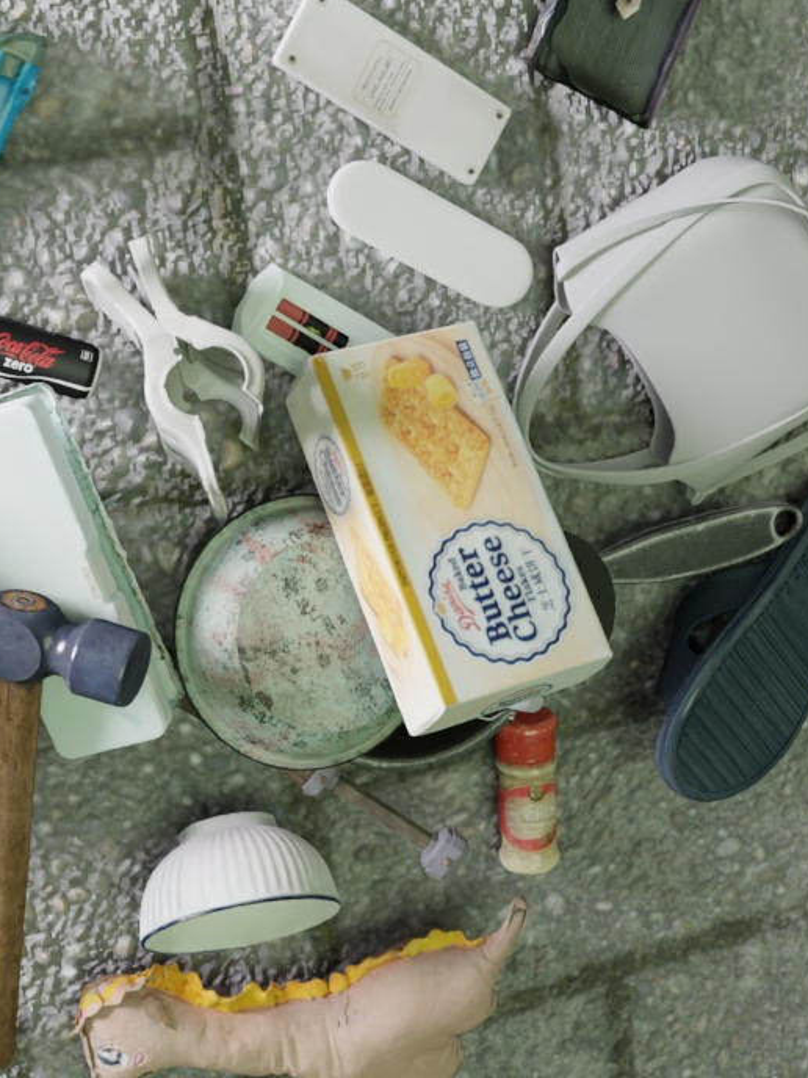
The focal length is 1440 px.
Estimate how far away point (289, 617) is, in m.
0.78
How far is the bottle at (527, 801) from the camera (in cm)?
94.0
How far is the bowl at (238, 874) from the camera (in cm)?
85.7
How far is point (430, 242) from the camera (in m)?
0.84
